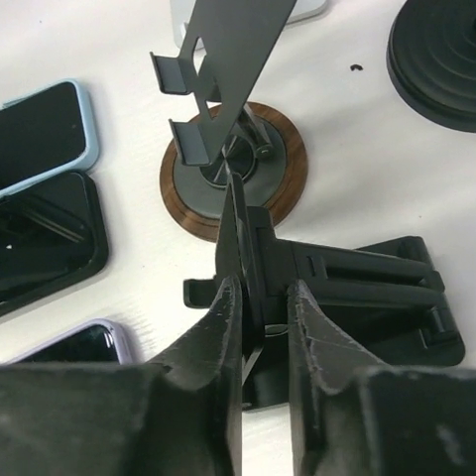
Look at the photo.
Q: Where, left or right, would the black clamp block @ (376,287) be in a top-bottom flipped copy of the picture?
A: right
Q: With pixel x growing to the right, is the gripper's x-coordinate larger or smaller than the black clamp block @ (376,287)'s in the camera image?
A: smaller
